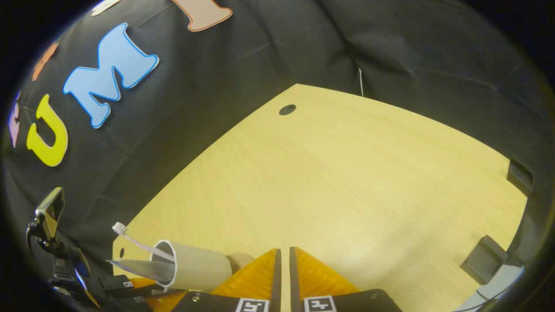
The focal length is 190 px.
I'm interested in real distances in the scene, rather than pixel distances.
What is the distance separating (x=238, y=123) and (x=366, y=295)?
58.9cm

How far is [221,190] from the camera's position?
39.8 cm

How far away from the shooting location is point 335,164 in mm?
316

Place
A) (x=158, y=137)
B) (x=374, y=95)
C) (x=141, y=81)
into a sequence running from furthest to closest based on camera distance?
(x=374, y=95) → (x=158, y=137) → (x=141, y=81)

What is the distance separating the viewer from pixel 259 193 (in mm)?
347

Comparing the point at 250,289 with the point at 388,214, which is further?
the point at 388,214

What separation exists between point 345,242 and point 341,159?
16.0cm

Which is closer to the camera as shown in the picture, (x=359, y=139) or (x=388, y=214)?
(x=388, y=214)

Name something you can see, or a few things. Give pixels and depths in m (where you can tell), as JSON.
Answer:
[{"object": "cup", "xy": [197, 268]}, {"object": "coaster", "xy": [240, 260], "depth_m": 0.255}, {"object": "tabletop", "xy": [287, 109], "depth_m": 0.517}]

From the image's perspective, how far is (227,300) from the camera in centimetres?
5.8

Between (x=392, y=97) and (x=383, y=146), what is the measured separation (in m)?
0.373

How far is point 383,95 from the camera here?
21.83 inches

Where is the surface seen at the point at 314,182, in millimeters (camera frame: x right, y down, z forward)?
(62, 48, 312)

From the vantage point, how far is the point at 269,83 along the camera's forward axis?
1.789ft

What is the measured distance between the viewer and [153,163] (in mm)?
519

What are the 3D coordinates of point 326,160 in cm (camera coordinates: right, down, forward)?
(8.6, 0.8, 33.1)

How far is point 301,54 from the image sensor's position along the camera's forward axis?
0.513 meters

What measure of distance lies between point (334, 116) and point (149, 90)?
478 millimetres
